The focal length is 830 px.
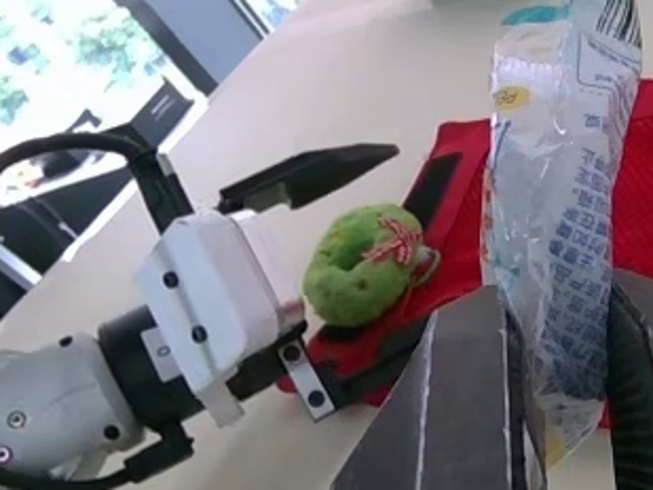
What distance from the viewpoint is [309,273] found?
40.2cm

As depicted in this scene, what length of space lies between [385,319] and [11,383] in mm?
150

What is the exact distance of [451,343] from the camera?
0.08 metres

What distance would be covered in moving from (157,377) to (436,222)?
156mm

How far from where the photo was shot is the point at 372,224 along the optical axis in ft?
1.31

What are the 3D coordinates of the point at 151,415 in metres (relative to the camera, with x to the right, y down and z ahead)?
(-0.066, 0.066, 0.328)

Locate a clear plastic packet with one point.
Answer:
(561, 157)

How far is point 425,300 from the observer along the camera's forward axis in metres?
0.36

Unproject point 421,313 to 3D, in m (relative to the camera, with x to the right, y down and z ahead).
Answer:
(0.042, 0.030, 0.358)

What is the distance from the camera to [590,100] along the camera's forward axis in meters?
0.09

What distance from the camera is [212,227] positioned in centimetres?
28.2

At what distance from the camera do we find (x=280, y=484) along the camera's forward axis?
351 mm

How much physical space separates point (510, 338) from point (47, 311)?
2.149 ft

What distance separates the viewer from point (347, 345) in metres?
0.38

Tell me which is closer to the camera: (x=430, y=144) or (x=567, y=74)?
(x=567, y=74)

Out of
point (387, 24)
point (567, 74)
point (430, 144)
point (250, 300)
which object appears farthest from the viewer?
point (387, 24)

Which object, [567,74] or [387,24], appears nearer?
[567,74]

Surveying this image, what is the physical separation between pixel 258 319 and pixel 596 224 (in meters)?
0.20
